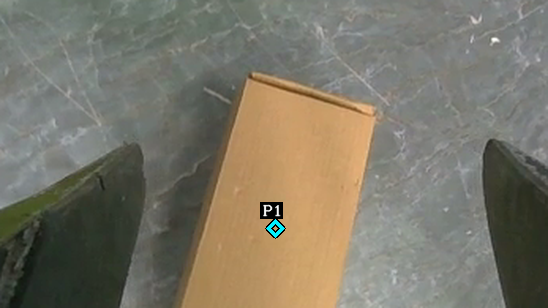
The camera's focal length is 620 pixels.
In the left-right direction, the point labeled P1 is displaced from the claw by 0.025 m to the left.
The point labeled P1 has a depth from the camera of 0.381 m.
